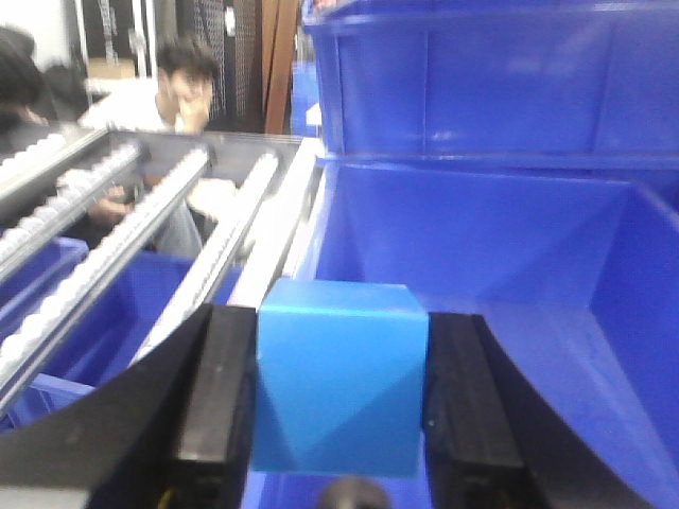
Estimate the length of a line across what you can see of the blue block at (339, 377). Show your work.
Physical span ~ 3.4 cm
Edge pixels: (259, 374), (422, 381)
Span in the image = sqrt((422 - 259)**2 + (381 - 374)**2) = 163 px
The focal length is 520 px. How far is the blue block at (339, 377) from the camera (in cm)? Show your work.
Depth = focal length * physical span / span in the image = 520 * 3.4 / 163 = 10.8 cm
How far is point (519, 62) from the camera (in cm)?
56.3
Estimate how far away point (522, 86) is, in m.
0.575
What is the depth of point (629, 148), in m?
0.591
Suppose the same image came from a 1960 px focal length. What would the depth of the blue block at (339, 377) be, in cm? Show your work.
Depth = focal length * physical span / span in the image = 1960 * 3.4 / 163 = 40.9 cm
